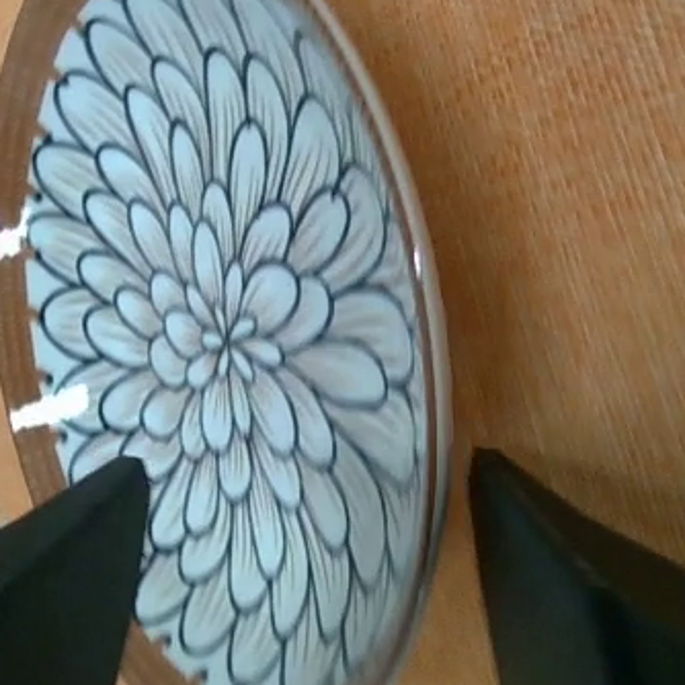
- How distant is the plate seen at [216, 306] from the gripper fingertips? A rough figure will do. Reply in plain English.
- The separation between the fingertips and the plate seen at [216, 306] measures 8 cm.
